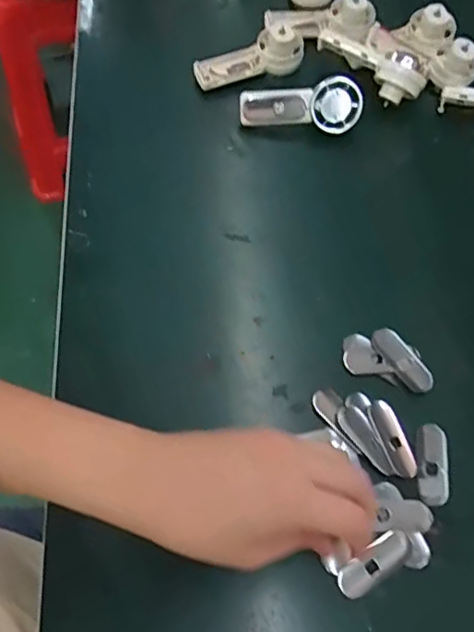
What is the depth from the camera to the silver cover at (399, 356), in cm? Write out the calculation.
Edges: (377, 329), (428, 392)
Real size across the line of sight ≈ 5.5 cm
Apparent size = √((428 − 377)² + (392 − 329)²) = 81 px
Focal length ≈ 560 px
Depth = focal length × real size ÷ apparent size = 560 × 5.5 ÷ 81 = 38.0 cm
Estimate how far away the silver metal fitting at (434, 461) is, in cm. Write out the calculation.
Edges: (431, 423), (434, 508)
Real size across the line of sight ≈ 5.3 cm
Apparent size = √((434 − 431)² + (508 − 423)²) = 85 px
Depth = focal length × real size ÷ apparent size = 560 × 5.3 ÷ 85 = 34.9 cm
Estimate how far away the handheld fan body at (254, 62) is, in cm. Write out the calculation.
Edges: (193, 68), (304, 45)
Real size across the line of sight ≈ 9.6 cm
Apparent size = √((304 − 193)² + (68 − 45)²) = 113 px
Depth = focal length × real size ÷ apparent size = 560 × 9.6 ÷ 113 = 47.6 cm
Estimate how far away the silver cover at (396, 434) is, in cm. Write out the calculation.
Edges: (376, 400), (411, 478)
Real size across the line of sight ≈ 5.5 cm
Apparent size = √((411 − 376)² + (478 − 400)²) = 85 px
Depth = focal length × real size ÷ apparent size = 560 × 5.5 ÷ 85 = 36.2 cm
